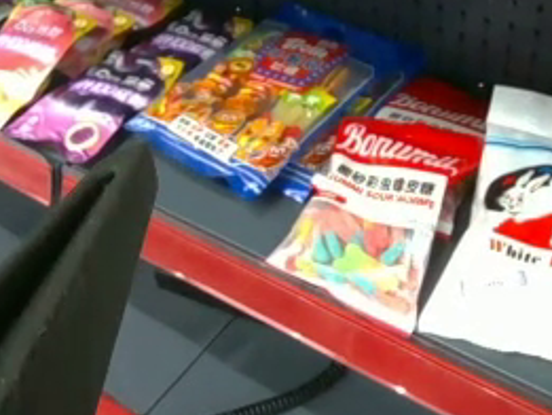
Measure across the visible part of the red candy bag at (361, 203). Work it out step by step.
Real span ≈ 10.0 cm
Edges: (315, 185), (434, 231)
Span in the image = sqrt((434 - 315)^2 + (231 - 185)^2) = 128 px
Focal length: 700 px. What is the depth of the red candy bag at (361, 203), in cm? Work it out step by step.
Distance from the camera = focal length * real span / span in the image = 700 * 10.0 / 128 = 54.7 cm
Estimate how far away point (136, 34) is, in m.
0.765
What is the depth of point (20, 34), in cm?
71.8
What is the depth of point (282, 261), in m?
0.515
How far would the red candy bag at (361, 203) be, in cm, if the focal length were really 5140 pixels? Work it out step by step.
Distance from the camera = focal length * real span / span in the image = 5140 * 10.0 / 128 = 401.6 cm
